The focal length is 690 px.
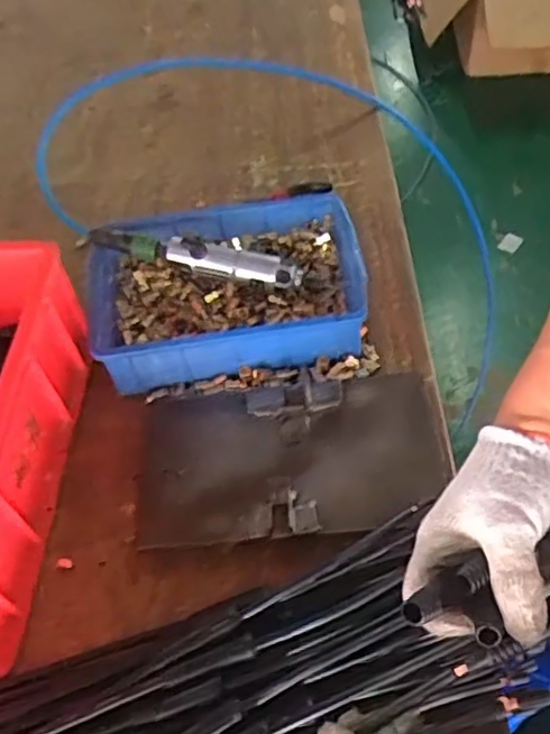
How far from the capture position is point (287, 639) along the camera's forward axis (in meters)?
0.544

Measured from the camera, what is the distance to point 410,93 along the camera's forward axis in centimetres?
249.0

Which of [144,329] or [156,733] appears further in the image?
[144,329]

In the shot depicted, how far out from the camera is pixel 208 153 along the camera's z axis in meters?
1.070

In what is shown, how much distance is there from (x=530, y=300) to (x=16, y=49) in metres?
1.276

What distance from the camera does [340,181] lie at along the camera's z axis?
38.31 inches

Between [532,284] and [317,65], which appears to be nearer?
[317,65]

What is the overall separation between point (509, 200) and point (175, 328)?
4.889 feet

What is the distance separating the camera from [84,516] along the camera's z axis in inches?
27.75

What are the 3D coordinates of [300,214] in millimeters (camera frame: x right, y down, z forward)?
(32, -180, 841)

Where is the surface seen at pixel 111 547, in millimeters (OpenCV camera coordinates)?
(-157, 176, 679)

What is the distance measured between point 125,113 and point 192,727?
88.5 centimetres

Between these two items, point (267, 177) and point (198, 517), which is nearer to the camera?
point (198, 517)

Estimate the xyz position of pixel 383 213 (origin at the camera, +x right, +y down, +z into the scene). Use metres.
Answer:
(0.146, -0.202, 0.927)

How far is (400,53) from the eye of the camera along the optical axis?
99.85 inches

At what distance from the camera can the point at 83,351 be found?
813 millimetres

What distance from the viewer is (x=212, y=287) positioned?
0.837 m

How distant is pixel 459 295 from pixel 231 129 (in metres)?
0.970

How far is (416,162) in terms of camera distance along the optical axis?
6.547 feet

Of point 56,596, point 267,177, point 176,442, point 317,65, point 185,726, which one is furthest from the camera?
point 317,65

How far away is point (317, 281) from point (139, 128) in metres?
0.466

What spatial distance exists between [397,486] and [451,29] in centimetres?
221.7

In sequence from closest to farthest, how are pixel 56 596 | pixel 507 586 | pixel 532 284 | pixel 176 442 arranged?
pixel 507 586 → pixel 56 596 → pixel 176 442 → pixel 532 284
